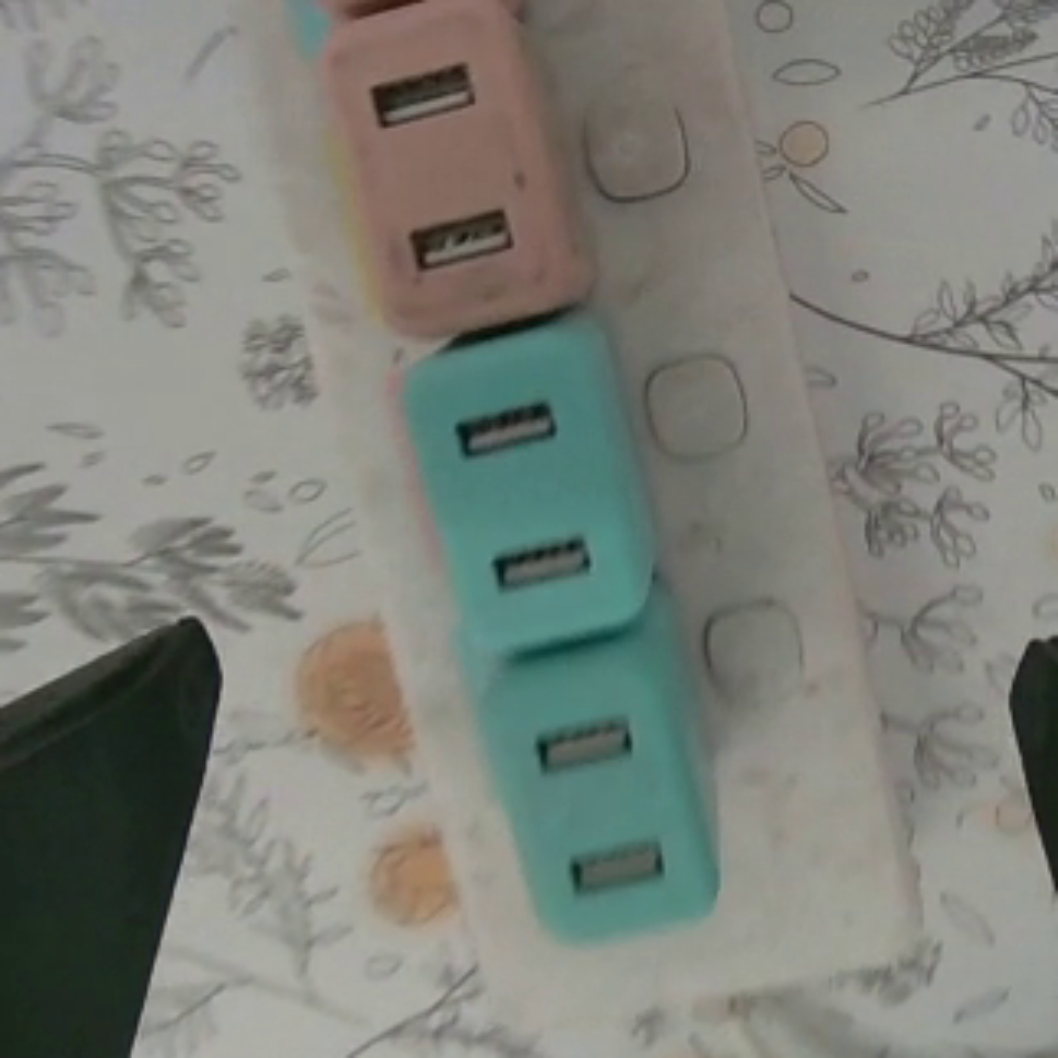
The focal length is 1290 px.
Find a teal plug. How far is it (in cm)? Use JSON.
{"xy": [594, 741], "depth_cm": 17.1}
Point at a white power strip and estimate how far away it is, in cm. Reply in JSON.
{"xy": [630, 24], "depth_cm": 20.0}
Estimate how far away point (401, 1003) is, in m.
0.259
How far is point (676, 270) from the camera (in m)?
0.205
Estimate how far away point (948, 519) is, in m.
0.240
